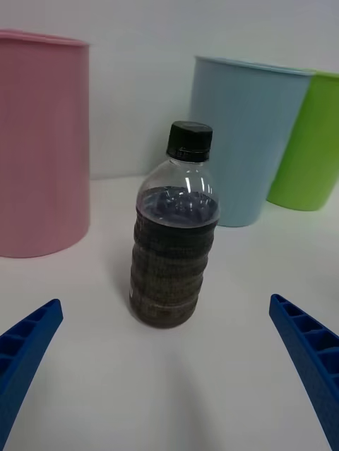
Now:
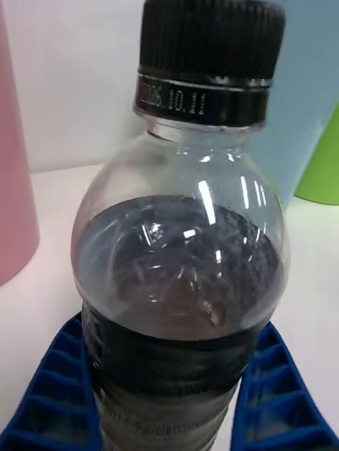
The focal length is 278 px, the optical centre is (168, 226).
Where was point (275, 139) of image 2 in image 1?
[244, 160]
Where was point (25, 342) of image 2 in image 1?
[89, 273]
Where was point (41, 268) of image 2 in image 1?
[94, 238]
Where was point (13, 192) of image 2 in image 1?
[84, 189]
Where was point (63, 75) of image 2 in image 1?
[108, 115]
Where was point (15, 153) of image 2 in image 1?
[87, 166]
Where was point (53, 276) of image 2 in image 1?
[101, 243]
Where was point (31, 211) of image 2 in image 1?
[89, 202]
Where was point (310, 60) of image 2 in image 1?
[261, 114]
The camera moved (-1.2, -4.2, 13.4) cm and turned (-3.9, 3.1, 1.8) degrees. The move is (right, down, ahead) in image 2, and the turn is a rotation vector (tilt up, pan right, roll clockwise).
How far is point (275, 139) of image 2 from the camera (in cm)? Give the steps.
Match in image 1: (244, 160)
Lens distortion: small
Corrected for the turn = (244, 160) rotated by (3.9, -3.1, -1.8) degrees = (227, 139)
Shift in x = 227 − 275 = -48 px
Pixels from centre = 227 − 168 = 59 px
Depth = (focal length × move right − pixels from centre × move ahead) ÷ shift = (278 × (-1.2) − 59 × 13.4) ÷ (-48) = (-333.6 − 790.6) ÷ (-48) = -1124.2 ÷ (-48) = 23.4 cm
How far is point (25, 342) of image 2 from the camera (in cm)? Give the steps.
Match in image 1: (89, 273)
Lens distortion: small
Corrected for the turn = (89, 273) rotated by (3.9, -3.1, -1.8) degrees = (75, 257)
Shift in y = 257 − 342 = -85 px
Pixels from centre = 257 − 226 = 31 px
Depth = (focal length × move down − pixels from centre × move ahead) ÷ shift = (278 × (-4.2) − 31 × 13.4) ÷ (-85) = (-1167.6 − 415.4) ÷ (-85) = -1583 ÷ (-85) = 18.6 cm
